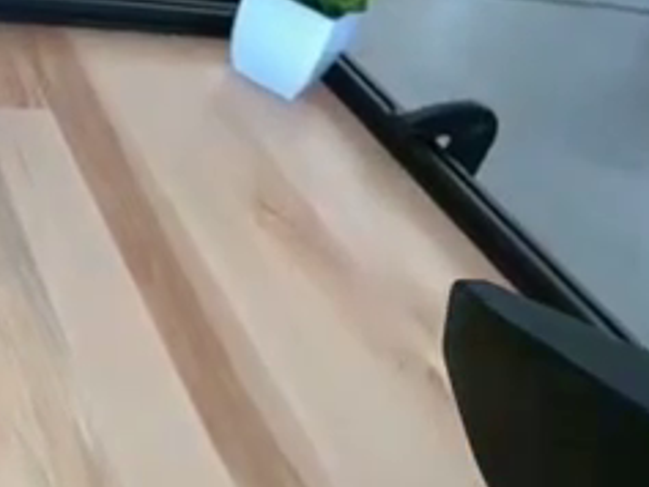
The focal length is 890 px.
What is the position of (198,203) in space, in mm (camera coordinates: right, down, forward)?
(-68, -21, 474)

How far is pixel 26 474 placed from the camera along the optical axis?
11.97 inches

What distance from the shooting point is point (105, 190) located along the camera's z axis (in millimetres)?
450

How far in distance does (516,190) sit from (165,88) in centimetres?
197.1

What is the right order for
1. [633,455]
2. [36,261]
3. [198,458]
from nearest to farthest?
[633,455] → [198,458] → [36,261]

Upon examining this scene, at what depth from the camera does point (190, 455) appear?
342 millimetres

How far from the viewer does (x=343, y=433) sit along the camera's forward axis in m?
0.39

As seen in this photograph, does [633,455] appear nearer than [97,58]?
Yes

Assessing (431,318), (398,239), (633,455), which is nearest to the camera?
(633,455)

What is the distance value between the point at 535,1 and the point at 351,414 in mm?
3714

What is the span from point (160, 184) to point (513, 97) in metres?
2.57

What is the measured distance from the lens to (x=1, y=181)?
0.42 metres

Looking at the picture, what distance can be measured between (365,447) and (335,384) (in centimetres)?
3.3

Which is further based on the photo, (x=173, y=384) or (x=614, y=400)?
(x=173, y=384)

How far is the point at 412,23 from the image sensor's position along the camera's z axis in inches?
124.32

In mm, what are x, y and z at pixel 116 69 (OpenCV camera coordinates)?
(-132, -111, 554)

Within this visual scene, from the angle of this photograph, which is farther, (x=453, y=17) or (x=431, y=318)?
(x=453, y=17)

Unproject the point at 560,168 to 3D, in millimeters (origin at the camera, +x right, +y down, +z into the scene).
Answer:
(622, -213, 2644)

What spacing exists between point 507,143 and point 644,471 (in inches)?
103.44

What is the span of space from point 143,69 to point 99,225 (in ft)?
0.58

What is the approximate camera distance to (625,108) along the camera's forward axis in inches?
126.39

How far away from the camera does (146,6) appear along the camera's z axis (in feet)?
2.00

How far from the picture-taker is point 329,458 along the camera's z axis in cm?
37.2
